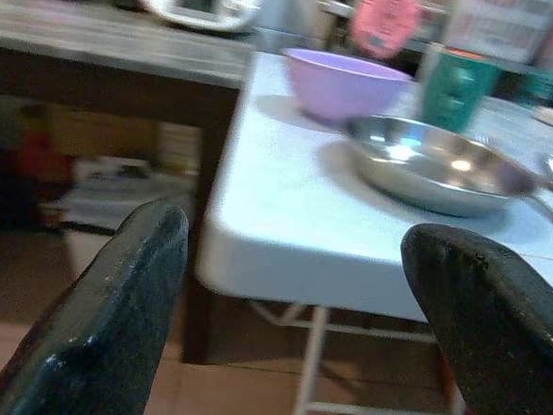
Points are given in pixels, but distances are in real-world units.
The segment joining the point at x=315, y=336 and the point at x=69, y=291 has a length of 72.4 centimetres.
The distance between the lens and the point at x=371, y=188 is 30.0 centimetres.
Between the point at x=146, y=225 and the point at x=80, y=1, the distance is 120.5 centimetres.
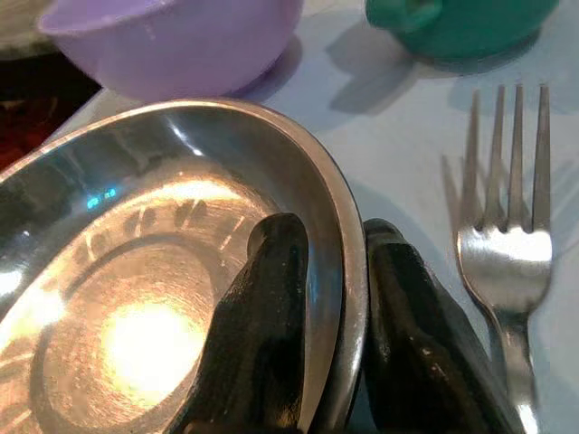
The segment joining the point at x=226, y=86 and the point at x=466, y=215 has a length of 11.4 centimetres.
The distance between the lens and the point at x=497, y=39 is 14.0 centimetres.
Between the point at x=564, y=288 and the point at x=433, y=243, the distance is 3.3 centimetres.
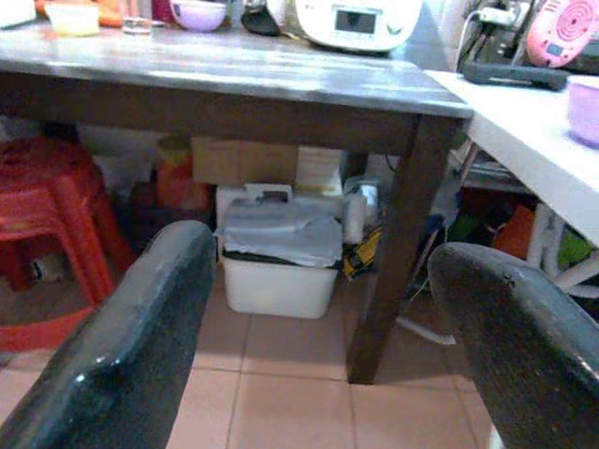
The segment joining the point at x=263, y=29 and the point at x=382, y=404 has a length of 99.9 centimetres.
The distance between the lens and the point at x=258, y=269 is 100.1 centimetres.
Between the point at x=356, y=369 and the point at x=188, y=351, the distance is 92.2 centimetres.
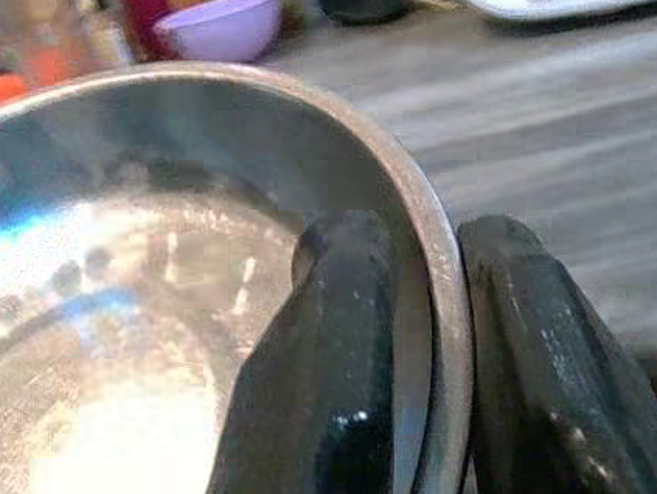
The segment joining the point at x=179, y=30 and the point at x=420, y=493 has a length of 67.1 centimetres.
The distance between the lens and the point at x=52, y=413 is 14.4 centimetres.
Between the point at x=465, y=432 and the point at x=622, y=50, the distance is 44.1 centimetres.
